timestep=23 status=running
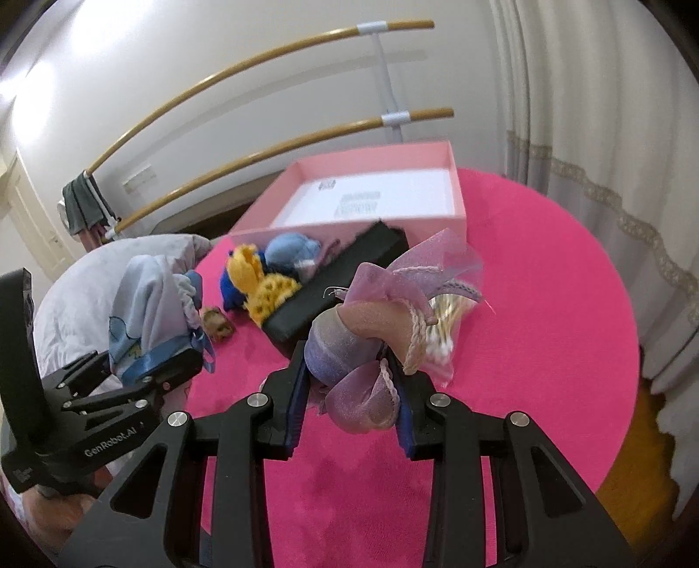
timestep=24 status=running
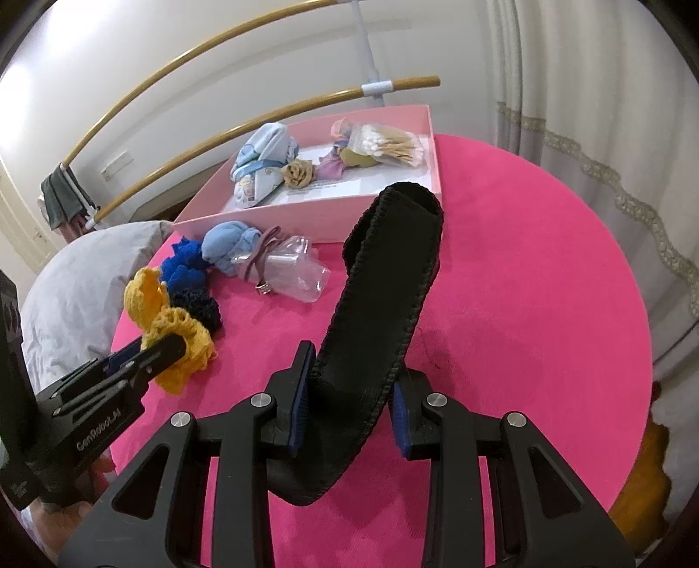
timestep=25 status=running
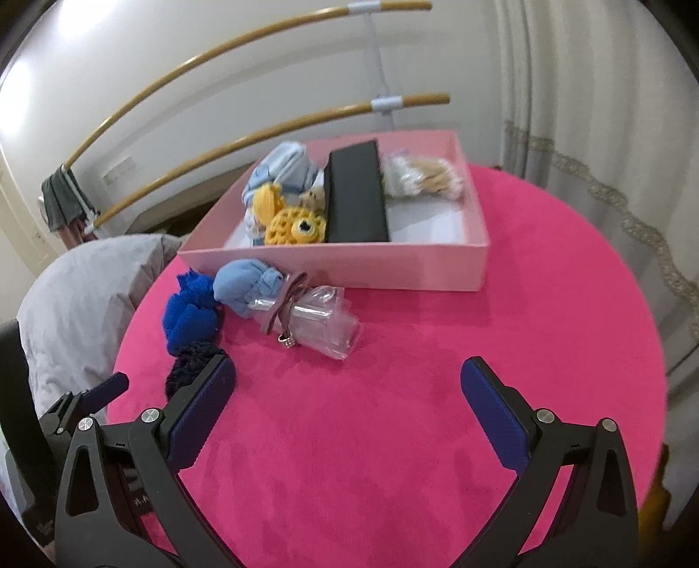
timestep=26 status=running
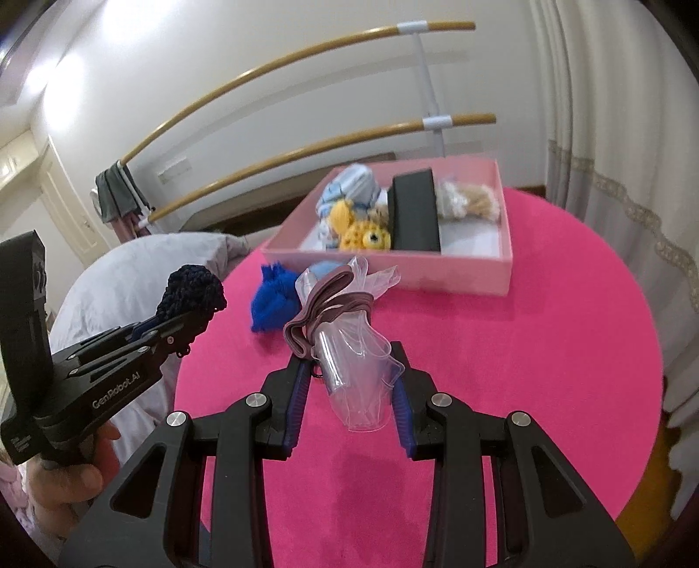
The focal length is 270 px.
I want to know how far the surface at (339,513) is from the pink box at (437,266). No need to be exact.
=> It's about 22 centimetres.
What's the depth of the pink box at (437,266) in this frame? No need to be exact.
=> Its depth is about 23 centimetres.
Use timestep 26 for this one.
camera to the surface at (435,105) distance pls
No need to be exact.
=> Looks like 95 centimetres.
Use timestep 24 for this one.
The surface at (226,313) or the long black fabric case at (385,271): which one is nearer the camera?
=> The long black fabric case at (385,271) is closest.
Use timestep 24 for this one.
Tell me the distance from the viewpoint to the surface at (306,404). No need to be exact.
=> It's about 9 centimetres away.
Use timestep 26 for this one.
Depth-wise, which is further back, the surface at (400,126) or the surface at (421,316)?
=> the surface at (400,126)
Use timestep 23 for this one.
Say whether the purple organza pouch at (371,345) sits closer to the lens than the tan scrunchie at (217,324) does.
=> Yes
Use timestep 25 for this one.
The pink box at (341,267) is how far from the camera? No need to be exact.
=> Estimated at 20 centimetres.
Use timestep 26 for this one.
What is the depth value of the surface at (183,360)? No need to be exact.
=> Around 30 centimetres.
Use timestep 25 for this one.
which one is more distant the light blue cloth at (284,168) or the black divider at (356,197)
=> The light blue cloth is farther.
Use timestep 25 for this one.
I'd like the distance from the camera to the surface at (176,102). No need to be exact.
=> Roughly 98 centimetres.
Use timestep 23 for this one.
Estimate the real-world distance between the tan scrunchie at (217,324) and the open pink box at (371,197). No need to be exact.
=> The distance is about 27 centimetres.
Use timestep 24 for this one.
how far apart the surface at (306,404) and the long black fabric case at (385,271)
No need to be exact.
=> 5 centimetres or so.
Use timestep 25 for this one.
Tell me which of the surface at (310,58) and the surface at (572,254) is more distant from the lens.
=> The surface at (310,58) lies farther out.
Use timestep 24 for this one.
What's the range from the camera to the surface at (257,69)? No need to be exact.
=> Maybe 98 centimetres.
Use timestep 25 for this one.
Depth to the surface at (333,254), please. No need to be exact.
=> 19 centimetres, roughly.
